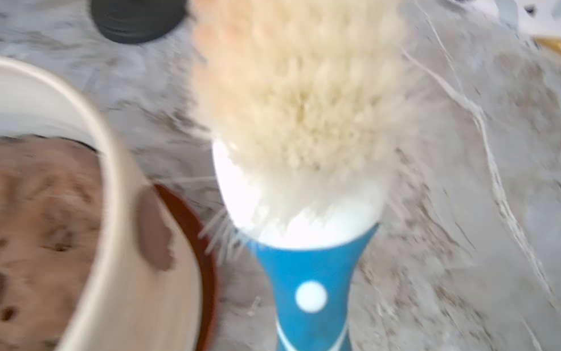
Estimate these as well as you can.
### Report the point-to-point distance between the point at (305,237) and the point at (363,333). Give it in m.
around 0.249 meters

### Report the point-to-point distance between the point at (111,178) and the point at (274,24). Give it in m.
around 0.126 meters

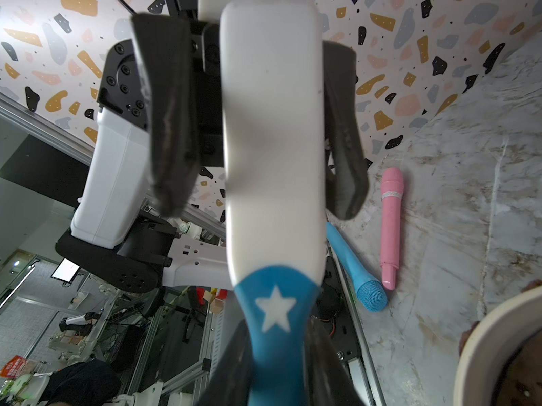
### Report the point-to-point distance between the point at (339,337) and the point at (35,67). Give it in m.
around 0.794 meters

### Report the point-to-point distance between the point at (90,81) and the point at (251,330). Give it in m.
around 0.646 meters

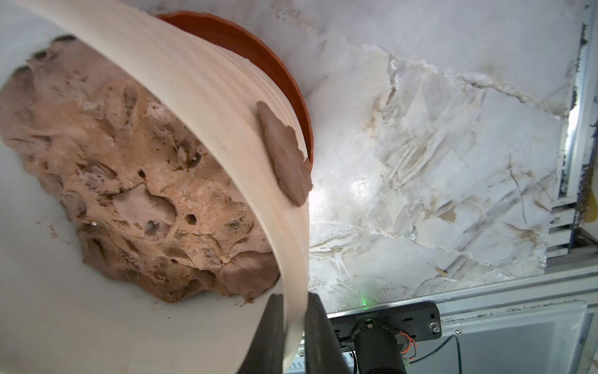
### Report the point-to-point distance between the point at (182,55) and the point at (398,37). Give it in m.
around 0.189 meters

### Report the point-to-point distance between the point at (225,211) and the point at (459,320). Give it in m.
around 0.387 meters

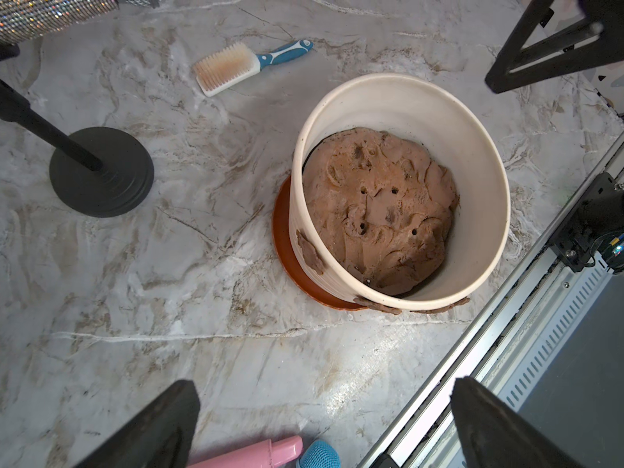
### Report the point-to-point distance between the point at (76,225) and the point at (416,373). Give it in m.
around 0.484 meters

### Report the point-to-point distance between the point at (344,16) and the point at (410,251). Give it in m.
around 0.427 meters

